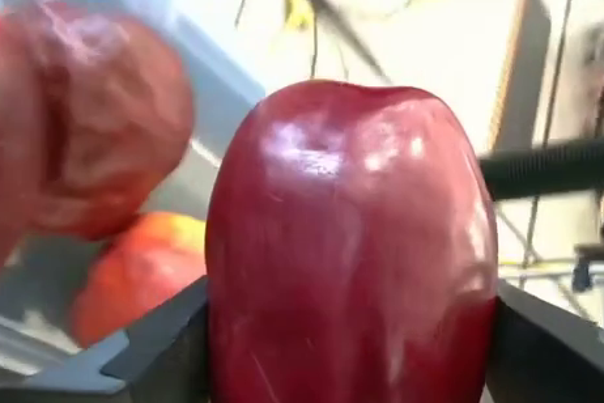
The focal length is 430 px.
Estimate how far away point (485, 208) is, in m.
0.084
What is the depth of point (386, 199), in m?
0.072
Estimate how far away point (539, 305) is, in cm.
8.6
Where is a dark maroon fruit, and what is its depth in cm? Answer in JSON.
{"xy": [351, 266], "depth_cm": 7.1}
